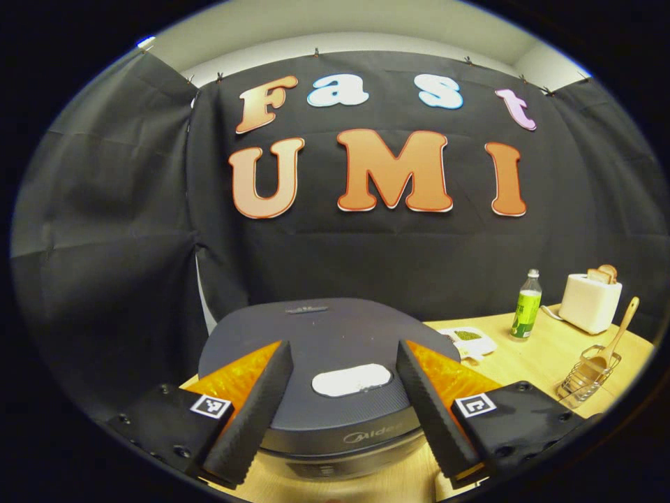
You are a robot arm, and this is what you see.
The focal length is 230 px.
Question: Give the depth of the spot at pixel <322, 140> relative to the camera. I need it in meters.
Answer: 0.659

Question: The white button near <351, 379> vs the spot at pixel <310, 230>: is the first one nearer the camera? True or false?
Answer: true

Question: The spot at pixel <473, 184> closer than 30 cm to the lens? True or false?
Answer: false

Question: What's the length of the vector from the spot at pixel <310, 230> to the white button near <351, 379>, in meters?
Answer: 0.621

